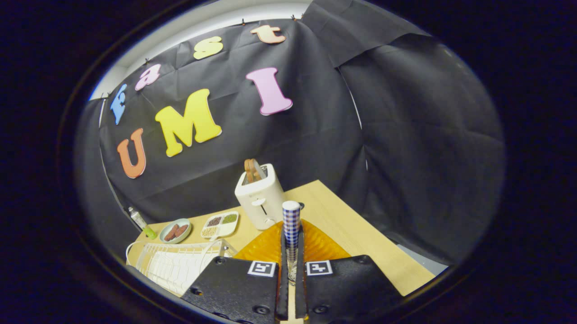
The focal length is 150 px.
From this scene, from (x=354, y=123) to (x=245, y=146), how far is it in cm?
62.0

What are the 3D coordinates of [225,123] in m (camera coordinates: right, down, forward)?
(-0.327, -0.236, 0.623)

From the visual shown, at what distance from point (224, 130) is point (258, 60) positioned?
0.503 m

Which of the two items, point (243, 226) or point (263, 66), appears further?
point (263, 66)

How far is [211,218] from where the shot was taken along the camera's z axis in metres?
0.532

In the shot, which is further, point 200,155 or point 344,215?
point 200,155

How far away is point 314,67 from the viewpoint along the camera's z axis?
2.124ft

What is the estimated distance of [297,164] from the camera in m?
0.763

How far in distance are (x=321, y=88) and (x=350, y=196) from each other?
0.792 meters

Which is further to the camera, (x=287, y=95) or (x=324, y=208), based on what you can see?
(x=287, y=95)

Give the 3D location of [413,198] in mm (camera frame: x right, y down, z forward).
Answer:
(604, 189, 518)

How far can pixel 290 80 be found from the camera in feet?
2.133

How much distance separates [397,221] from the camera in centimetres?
64.8

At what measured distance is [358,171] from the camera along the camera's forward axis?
2.820ft

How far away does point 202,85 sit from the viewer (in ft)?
1.756

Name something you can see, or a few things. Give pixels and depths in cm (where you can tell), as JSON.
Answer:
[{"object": "small bottle", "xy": [141, 224]}, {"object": "cream toaster", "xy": [260, 197], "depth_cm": 37.0}, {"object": "wooden table", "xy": [361, 233], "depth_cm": 28.5}, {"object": "small bowl", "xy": [175, 231]}, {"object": "white wire dish rack", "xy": [173, 266]}, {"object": "spoon", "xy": [291, 225]}]

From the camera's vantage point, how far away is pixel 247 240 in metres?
0.370

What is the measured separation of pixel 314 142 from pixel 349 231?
56.1 cm
